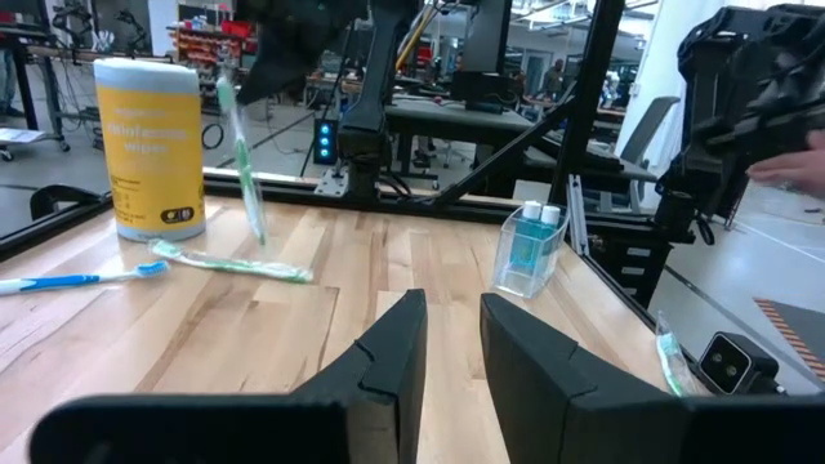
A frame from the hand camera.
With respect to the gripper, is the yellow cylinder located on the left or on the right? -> left
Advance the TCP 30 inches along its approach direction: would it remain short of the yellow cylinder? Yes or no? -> no
